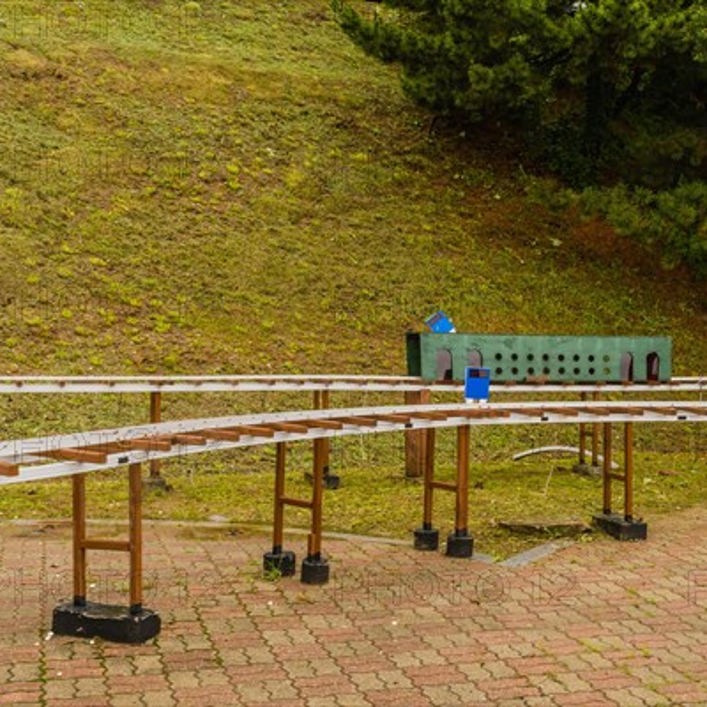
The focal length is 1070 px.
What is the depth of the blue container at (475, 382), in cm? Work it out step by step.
Endpoints: (477, 367), (477, 402)
Actual size ≈ 31.4 cm
Size in the image = 402 − 367 = 35 px
Distance from the camera = focal length × actual size ÷ size in the image = 1070 × 31.4 ÷ 35 = 959.9 cm
